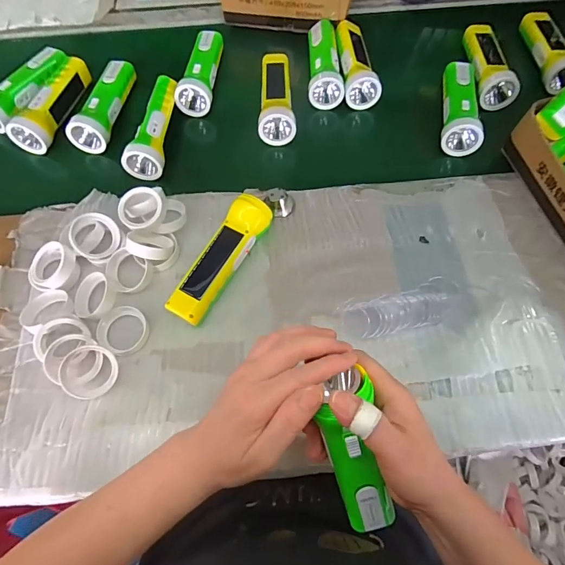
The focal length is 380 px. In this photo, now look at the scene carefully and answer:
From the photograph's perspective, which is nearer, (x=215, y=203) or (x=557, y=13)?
(x=215, y=203)

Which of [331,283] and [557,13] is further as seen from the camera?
[557,13]

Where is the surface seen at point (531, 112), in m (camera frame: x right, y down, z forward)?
(0.289, -0.197, 0.439)

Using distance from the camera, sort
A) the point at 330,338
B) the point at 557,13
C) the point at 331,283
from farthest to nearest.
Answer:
the point at 557,13 > the point at 331,283 > the point at 330,338

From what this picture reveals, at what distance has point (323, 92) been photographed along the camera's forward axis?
20.84 inches

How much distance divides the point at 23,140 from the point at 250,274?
1.189 feet

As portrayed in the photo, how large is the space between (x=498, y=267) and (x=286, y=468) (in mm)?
332

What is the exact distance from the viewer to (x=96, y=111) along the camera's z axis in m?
0.503

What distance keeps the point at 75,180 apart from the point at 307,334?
18.55 inches

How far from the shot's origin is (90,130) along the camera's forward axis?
1.636 feet

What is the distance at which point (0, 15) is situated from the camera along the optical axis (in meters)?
0.601

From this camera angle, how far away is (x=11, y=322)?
427mm

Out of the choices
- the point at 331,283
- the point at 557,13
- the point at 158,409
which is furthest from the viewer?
the point at 557,13

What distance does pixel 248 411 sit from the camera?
10.41 inches

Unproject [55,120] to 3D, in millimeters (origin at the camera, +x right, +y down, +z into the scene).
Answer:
(-316, -226, 525)

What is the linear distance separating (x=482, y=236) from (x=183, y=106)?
17.04 inches

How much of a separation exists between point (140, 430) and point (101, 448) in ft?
0.124

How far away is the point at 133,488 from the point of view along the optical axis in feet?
0.948

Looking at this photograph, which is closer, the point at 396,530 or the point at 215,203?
the point at 396,530

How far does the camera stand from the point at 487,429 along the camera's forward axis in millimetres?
375

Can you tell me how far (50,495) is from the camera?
35.3 centimetres

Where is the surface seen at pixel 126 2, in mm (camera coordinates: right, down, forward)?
(-257, -462, 623)

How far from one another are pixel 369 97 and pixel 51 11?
53.2 cm
